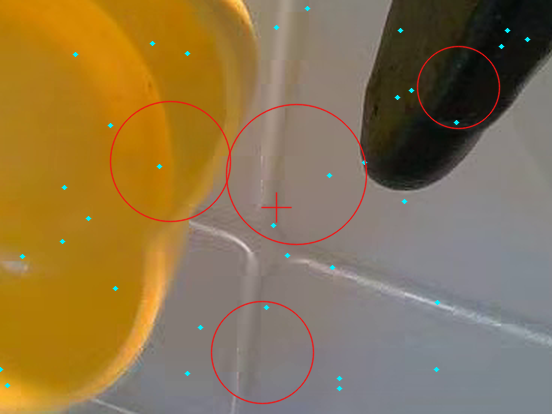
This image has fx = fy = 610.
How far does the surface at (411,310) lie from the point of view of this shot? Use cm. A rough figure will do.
18 centimeters or so.

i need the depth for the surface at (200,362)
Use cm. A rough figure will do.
Its depth is about 21 centimeters.

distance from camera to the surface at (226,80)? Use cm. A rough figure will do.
Close to 10 centimeters.

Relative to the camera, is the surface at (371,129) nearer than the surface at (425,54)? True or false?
false

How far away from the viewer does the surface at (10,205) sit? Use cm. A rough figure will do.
15 centimeters, roughly.

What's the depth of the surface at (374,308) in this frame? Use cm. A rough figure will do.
Estimated at 19 centimeters.

